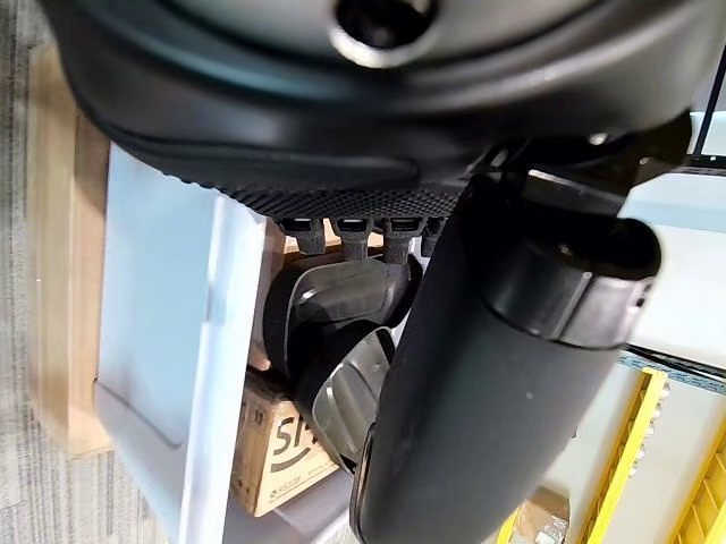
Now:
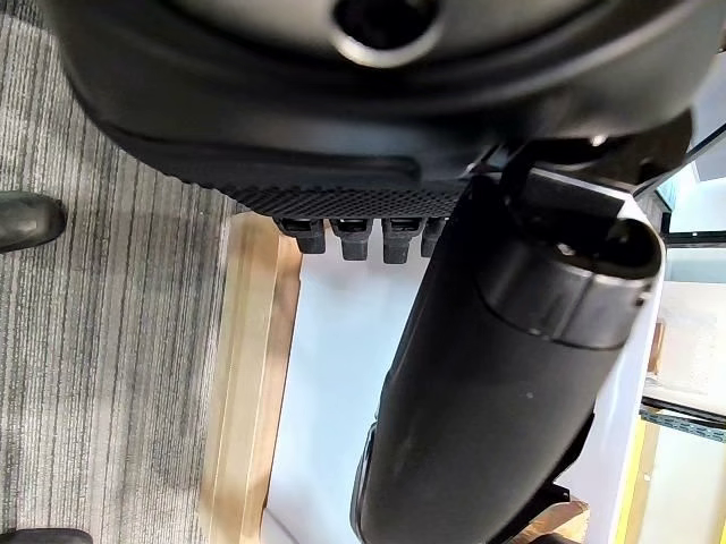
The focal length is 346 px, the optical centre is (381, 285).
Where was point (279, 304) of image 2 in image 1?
[84, 165]
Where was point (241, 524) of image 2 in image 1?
[68, 396]
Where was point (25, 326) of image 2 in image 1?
out of view
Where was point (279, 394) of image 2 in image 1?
[97, 267]
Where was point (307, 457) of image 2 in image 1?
[127, 321]
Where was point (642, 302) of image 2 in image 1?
on the gripper
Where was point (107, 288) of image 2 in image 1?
out of view
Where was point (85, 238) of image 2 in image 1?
out of view
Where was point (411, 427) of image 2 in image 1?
on the gripper
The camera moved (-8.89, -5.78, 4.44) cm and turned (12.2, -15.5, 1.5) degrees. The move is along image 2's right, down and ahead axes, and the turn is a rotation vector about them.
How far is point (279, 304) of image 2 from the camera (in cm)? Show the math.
Same point in image 1: (84, 165)
Lens distortion: small
Without the rotation = (84, 165) rotated by (-12.2, 15.5, -1.5) degrees = (225, 261)
Shift in x = 225 − 279 = -54 px
Pixels from centre = 225 − 381 = -156 px
Depth = (focal length × move right − pixels from centre × move ahead) ÷ shift = (346 × (-8.89) − (-156) × 4.44) ÷ (-54) = (-3075.94 − (-692.64)) ÷ (-54) = -2383.3 ÷ (-54) = 44.1 cm
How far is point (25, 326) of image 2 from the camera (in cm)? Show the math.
Same point in image 1: out of view, so can't triangulate
Depth by eye ≈ 43.3 cm
